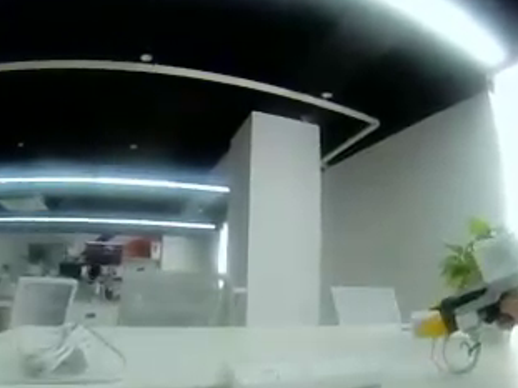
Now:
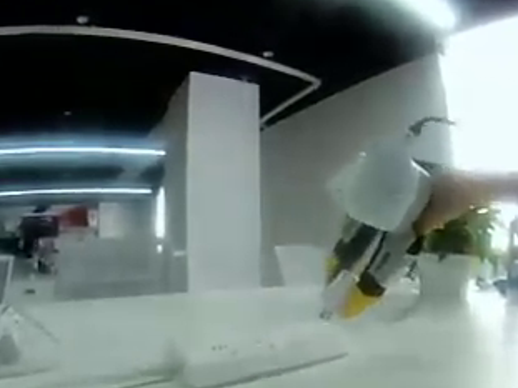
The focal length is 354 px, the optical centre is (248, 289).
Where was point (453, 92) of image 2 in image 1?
[504, 132]
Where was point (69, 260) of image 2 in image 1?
[131, 288]
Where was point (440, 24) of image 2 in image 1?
[488, 60]
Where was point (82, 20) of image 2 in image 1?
[146, 58]
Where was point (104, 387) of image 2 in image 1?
out of view
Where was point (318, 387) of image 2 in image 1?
out of view
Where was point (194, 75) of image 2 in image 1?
[256, 115]
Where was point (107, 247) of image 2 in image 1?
[169, 279]
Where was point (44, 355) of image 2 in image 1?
[108, 368]
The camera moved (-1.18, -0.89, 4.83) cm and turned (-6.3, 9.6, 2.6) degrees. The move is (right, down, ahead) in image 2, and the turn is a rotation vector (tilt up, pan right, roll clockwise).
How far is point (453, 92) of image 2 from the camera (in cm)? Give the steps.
Same point in image 1: (504, 132)
Lens distortion: too large to triangulate
Depth by eye ~ 193.4 cm
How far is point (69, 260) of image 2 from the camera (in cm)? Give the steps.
Same point in image 1: (131, 288)
Lens distortion: too large to triangulate
Depth by eye ~ 116.2 cm
